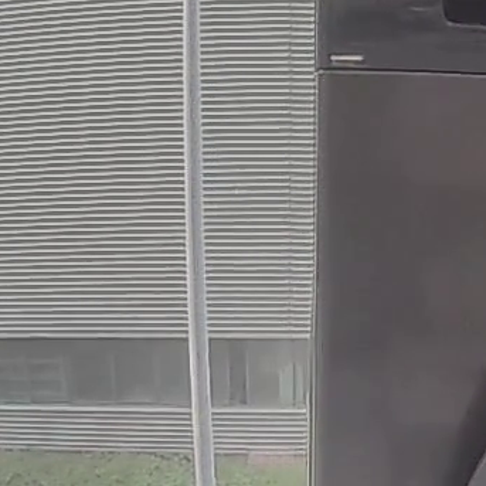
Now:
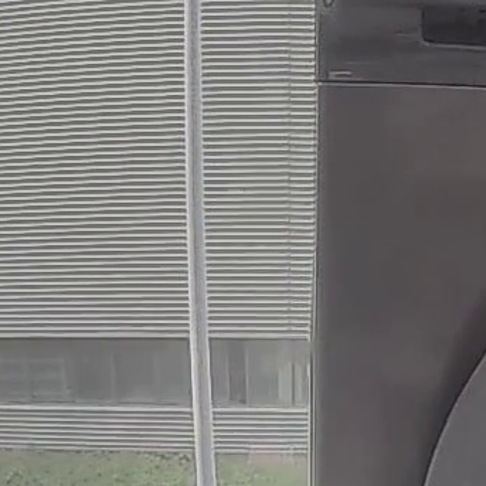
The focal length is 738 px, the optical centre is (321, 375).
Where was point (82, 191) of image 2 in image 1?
[73, 195]
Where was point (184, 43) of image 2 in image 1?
[183, 38]
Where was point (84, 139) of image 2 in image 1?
[74, 140]
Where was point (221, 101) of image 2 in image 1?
[220, 97]
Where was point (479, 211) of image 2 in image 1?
out of view
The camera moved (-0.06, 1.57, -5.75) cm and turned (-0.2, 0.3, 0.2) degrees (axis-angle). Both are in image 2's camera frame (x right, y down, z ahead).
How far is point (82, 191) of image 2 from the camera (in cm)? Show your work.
In image 1: (73, 195)
Lens distortion: too large to triangulate
Depth by eye ≈ 102.0 cm
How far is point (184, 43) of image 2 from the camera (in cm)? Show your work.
In image 1: (183, 38)
Lens distortion: too large to triangulate
Depth by eye ≈ 95.4 cm
